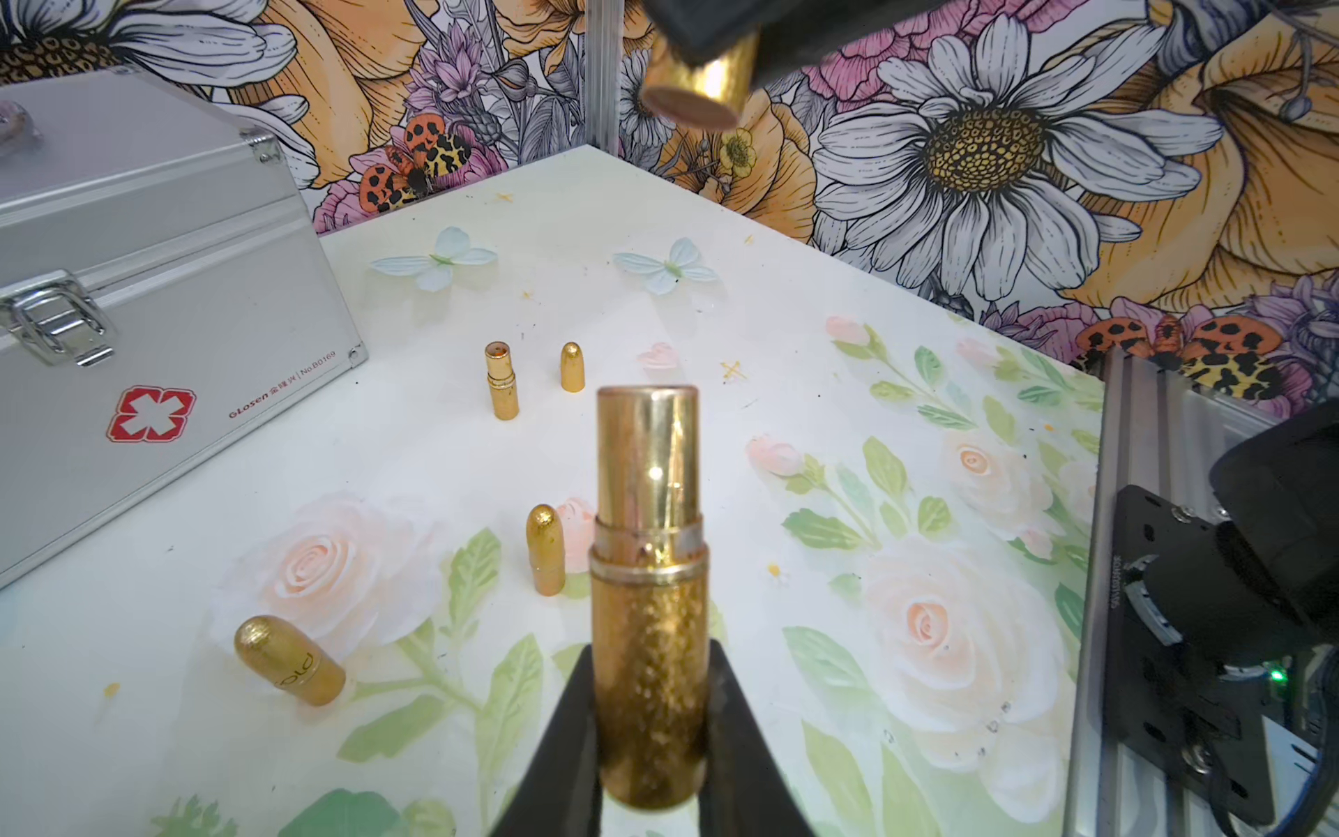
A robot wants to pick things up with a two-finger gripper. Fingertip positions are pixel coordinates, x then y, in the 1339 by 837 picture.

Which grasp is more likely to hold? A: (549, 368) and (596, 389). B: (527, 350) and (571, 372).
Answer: A

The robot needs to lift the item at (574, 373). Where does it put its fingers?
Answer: [[550, 378], [596, 377]]

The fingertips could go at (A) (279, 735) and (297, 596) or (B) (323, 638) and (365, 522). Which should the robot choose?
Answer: A

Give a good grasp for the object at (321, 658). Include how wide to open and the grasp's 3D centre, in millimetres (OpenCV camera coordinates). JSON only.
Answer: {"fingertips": [[243, 709], [328, 616]], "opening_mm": 40, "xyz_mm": [-163, 106, 208]}

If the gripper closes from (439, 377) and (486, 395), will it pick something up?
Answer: No

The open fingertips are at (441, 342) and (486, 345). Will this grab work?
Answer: No

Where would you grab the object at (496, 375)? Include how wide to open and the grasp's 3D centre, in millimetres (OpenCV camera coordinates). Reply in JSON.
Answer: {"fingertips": [[475, 389], [529, 379]], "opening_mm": 39, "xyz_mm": [-112, -14, 347]}

